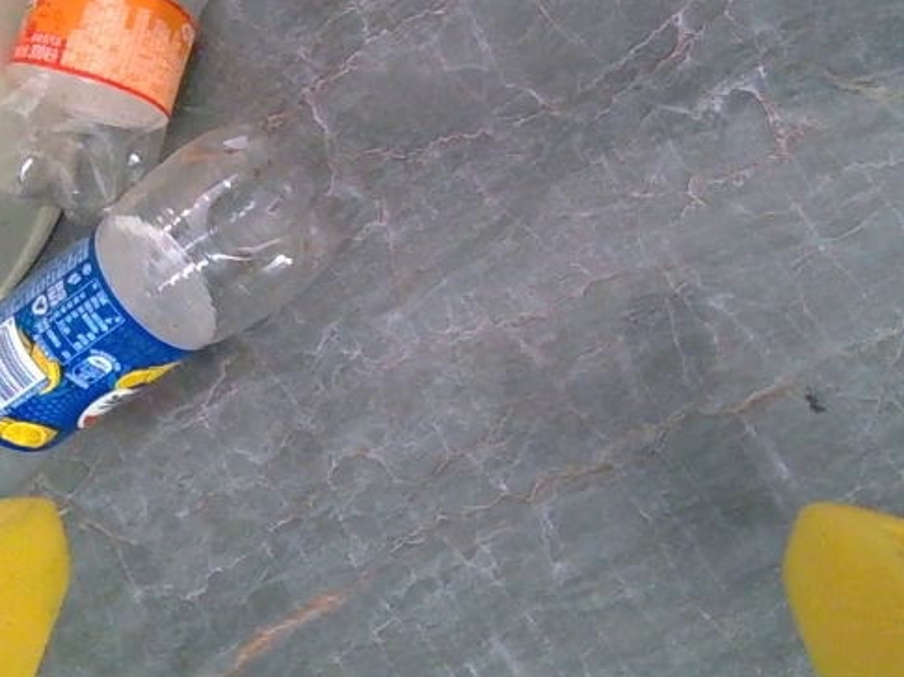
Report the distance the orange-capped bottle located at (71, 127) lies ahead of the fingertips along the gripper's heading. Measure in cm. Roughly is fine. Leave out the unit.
18
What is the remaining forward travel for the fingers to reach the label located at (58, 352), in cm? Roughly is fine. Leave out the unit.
14
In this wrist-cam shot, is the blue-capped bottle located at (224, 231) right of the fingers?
no
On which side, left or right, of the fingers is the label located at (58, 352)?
left
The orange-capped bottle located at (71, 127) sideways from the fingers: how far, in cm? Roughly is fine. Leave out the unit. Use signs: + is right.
-13
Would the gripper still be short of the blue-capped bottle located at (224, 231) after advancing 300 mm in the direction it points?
no
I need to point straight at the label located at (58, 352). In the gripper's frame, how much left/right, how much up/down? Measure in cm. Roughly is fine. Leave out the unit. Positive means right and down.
(-12, 6)
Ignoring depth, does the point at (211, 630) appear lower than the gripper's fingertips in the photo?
yes
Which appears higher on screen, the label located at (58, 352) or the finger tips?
the label located at (58, 352)
